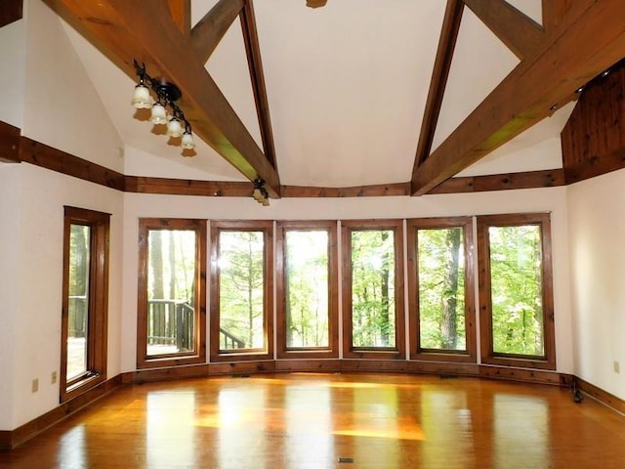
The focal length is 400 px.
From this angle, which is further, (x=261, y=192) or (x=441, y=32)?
(x=261, y=192)

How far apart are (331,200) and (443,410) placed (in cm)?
314

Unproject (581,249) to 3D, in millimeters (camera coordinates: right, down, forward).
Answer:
(3233, 182, 4777)

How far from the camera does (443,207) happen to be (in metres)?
5.62

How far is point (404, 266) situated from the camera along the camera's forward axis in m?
5.77

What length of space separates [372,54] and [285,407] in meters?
3.82

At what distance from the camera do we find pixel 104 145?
15.8ft

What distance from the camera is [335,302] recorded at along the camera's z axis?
19.2ft

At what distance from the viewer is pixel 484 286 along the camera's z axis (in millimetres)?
5391

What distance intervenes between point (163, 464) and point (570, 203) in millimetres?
5272

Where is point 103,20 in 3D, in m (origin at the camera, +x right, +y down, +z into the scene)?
(-0.90, -0.93, 1.72)

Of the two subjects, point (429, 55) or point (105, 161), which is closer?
point (429, 55)

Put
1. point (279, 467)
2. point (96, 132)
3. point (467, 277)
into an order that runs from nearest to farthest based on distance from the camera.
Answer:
point (279, 467)
point (96, 132)
point (467, 277)

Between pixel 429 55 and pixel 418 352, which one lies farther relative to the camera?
pixel 418 352

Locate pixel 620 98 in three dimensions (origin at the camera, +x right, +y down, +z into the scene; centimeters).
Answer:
(314, -139, 405)

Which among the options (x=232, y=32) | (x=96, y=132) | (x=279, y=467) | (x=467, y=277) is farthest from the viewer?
(x=467, y=277)

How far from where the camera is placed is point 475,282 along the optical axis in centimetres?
544

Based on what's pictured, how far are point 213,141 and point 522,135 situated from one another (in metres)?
3.87

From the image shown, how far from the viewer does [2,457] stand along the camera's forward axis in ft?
10.6

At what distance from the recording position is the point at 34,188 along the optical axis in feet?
12.1

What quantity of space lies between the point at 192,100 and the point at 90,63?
2607 millimetres

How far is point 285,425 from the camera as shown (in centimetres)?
383

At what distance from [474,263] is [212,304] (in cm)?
368
